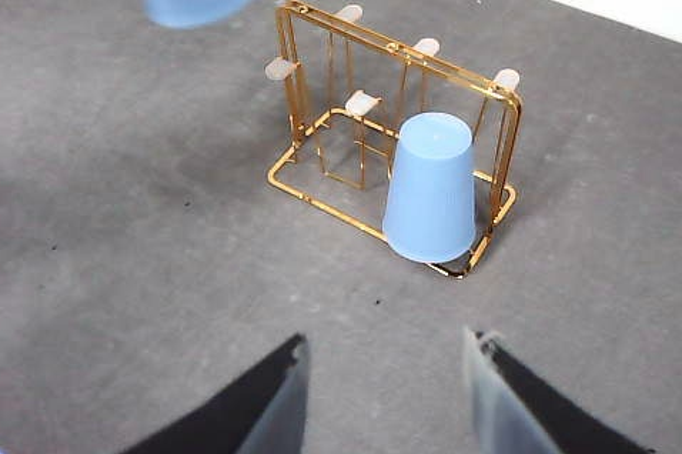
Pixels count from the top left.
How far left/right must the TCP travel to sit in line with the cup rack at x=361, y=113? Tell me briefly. Should be 30 mm left.
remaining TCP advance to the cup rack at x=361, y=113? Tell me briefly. Around 409 mm to go.
